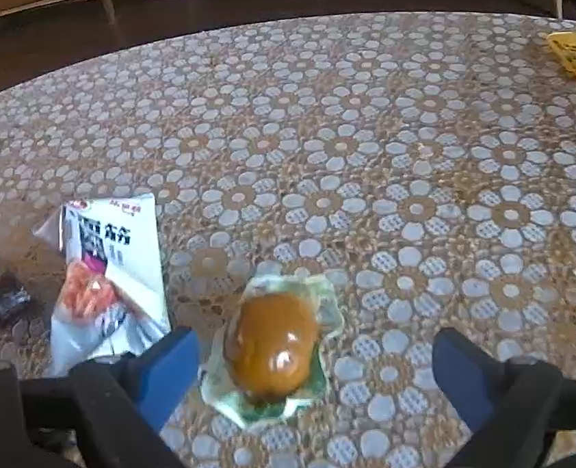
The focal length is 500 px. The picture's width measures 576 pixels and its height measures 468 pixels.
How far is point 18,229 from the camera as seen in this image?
0.308 meters

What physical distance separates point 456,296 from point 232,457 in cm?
11.7

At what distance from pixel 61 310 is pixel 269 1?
1598 millimetres

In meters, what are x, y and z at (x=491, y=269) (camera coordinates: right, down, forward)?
(0.093, 0.017, 0.221)

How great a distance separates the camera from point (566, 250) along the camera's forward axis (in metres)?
0.217

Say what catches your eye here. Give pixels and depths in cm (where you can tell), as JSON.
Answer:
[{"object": "small dark packet", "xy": [4, 299], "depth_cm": 23.8}, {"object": "white packet", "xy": [117, 278]}]

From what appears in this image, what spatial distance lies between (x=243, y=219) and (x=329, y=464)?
13.8 centimetres

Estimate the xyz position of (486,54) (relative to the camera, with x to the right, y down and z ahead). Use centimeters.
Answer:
(14.2, -13.0, 33.4)

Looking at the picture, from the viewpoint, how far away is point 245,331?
19.2 centimetres

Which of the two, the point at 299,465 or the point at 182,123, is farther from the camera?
the point at 182,123

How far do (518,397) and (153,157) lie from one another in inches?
11.41

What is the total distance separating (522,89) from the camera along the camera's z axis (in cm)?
30.1

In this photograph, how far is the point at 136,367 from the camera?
103 millimetres

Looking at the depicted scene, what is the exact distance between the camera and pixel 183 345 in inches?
4.83

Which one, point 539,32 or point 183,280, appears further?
point 539,32

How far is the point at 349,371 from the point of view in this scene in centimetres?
20.4

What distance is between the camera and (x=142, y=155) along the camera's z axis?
33.0cm
